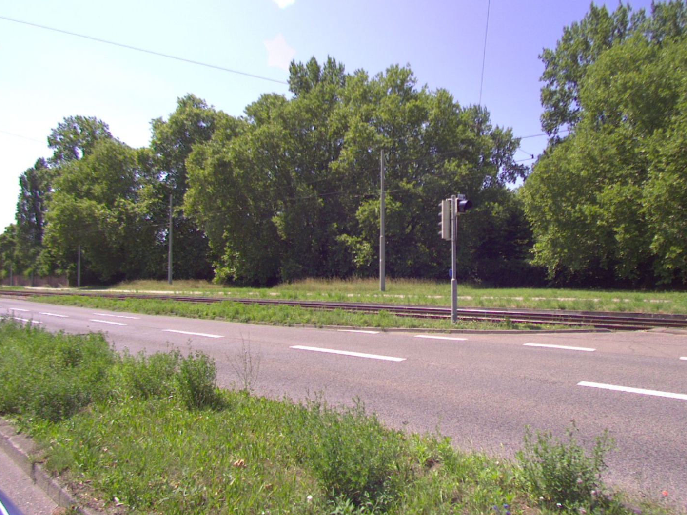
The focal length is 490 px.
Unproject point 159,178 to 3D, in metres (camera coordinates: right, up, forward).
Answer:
(-24.95, 10.52, 69.20)

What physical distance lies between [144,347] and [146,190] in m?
58.3

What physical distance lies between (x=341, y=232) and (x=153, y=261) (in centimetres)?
2766

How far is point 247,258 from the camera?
5082 cm

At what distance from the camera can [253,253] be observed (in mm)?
49425

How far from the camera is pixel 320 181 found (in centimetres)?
5018

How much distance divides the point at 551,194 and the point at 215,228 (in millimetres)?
31112

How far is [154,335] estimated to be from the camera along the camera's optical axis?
13720 mm

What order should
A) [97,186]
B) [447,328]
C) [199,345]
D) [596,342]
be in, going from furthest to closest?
[97,186]
[447,328]
[199,345]
[596,342]

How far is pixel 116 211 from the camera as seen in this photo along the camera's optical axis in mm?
64384

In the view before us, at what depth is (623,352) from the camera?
8859 mm

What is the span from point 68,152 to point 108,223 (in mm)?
20688

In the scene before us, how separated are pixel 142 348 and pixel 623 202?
33.1 m

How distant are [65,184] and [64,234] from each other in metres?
7.17

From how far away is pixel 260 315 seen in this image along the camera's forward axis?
17.9 m

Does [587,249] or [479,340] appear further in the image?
[587,249]

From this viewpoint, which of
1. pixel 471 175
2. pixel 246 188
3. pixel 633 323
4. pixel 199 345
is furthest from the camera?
pixel 246 188

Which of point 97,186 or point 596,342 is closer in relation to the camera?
point 596,342

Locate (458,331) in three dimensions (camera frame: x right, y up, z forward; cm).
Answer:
(308, -192, 1278)

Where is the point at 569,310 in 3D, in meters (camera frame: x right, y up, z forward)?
(8.89, -2.03, 18.39)

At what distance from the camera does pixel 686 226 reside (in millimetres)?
31141

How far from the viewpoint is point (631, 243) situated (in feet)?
106

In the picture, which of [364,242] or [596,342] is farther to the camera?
[364,242]
